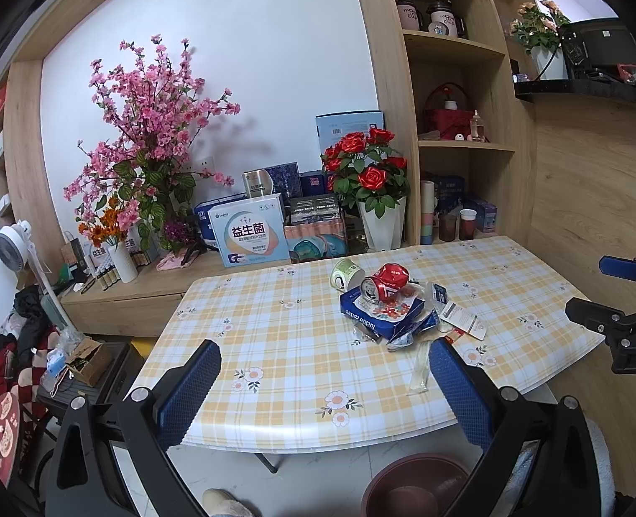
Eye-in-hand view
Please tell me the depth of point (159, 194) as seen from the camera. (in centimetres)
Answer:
93.2
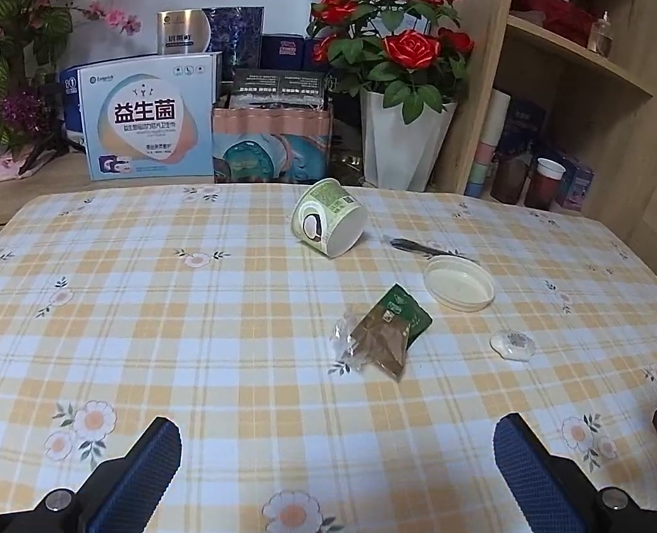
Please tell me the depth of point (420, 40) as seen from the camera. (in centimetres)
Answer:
49.0
